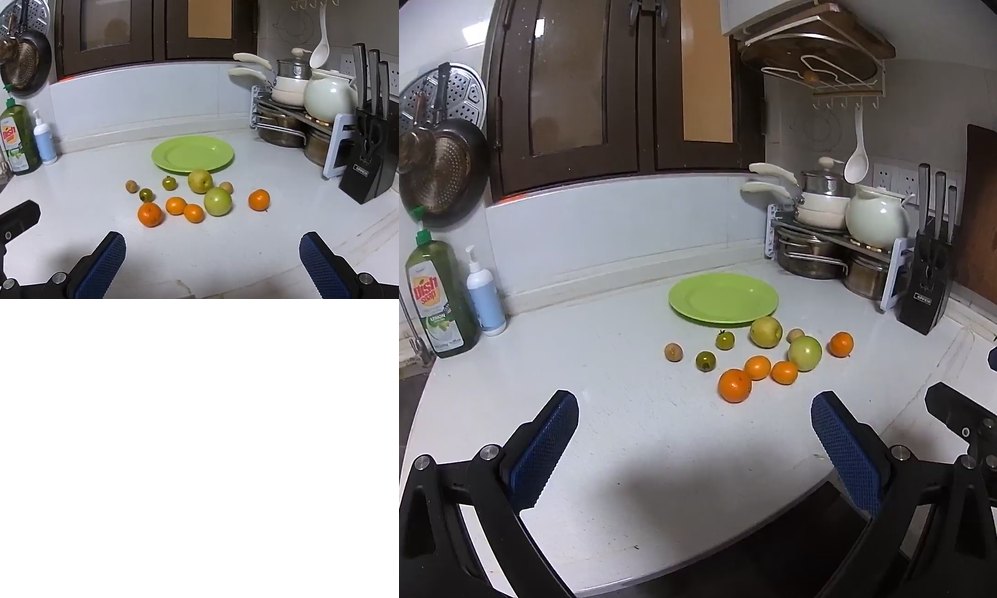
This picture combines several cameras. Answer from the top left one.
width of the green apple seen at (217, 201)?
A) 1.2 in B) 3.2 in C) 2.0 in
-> C
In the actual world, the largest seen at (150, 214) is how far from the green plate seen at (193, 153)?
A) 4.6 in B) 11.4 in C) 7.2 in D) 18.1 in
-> B
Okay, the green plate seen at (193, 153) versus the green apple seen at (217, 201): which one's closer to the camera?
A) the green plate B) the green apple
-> B
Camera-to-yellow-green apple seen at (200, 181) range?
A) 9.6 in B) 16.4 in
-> B
